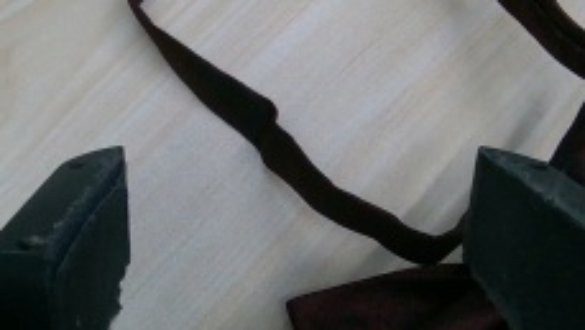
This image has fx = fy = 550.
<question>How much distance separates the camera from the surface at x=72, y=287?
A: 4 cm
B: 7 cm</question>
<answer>B</answer>
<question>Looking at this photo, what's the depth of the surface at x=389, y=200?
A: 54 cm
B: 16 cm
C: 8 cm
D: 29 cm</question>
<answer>B</answer>
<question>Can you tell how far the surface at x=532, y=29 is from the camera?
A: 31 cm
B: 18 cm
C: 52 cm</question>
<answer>B</answer>
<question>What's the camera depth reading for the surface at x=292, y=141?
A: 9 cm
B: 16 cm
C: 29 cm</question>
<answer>B</answer>
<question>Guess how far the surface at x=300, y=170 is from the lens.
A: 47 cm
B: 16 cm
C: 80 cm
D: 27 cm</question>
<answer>B</answer>
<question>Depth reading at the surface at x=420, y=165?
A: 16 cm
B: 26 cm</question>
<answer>A</answer>
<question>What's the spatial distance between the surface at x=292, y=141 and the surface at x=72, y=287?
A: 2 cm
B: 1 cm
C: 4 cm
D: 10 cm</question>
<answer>D</answer>
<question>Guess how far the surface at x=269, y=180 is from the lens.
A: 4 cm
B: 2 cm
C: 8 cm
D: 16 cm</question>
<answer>D</answer>
